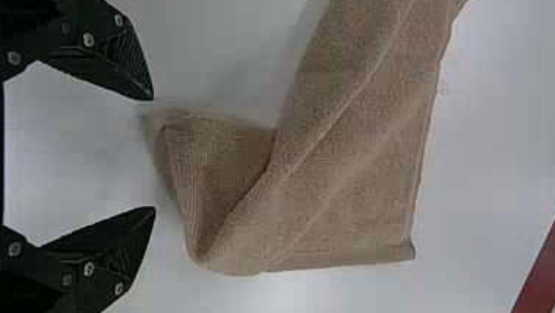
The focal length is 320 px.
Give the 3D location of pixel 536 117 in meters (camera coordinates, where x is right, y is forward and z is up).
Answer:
(0.324, 0.401, 0.049)

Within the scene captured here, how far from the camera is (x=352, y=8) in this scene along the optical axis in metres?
0.263

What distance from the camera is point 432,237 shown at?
14.18 inches

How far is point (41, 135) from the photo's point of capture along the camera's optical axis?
207 mm

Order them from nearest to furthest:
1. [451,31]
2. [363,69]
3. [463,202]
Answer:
[363,69] → [451,31] → [463,202]

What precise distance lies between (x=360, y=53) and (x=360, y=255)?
0.638ft

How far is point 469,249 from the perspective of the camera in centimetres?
38.9

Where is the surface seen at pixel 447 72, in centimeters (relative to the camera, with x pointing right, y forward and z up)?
(17.6, 33.1, 8.8)

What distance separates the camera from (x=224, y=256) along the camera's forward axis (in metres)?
0.242

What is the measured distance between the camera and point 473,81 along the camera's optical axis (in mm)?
346

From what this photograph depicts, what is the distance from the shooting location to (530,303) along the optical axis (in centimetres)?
210.5

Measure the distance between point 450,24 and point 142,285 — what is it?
0.357m

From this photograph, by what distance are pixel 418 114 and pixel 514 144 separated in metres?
0.173

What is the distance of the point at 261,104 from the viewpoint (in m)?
0.262

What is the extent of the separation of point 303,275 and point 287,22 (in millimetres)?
227

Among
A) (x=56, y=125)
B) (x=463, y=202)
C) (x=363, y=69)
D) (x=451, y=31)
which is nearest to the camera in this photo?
(x=56, y=125)

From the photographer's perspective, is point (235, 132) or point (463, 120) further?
point (463, 120)

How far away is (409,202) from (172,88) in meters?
0.255

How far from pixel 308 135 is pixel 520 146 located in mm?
313

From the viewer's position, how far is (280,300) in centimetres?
29.2

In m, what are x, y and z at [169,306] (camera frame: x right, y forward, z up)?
(-0.087, 0.252, -0.120)

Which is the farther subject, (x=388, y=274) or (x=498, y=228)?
(x=498, y=228)

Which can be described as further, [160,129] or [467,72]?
[467,72]
